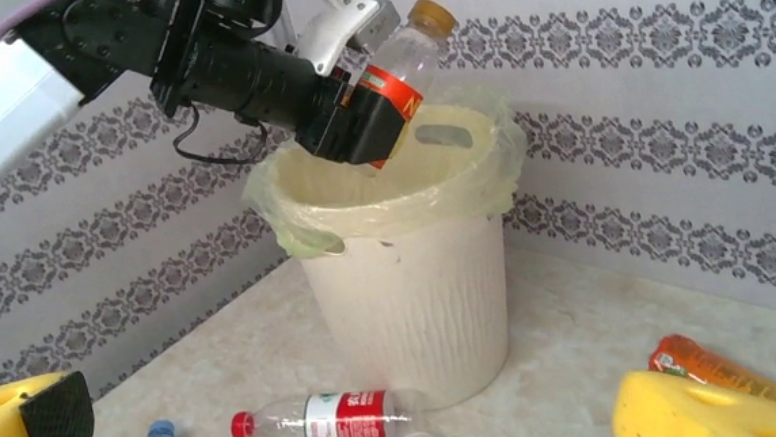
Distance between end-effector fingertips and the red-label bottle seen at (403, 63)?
37.0 cm
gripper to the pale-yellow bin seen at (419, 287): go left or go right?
Right
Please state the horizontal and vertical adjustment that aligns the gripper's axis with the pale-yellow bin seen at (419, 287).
7.2 cm to the right; 24.0 cm down
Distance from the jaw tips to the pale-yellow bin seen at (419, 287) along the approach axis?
37.2 cm
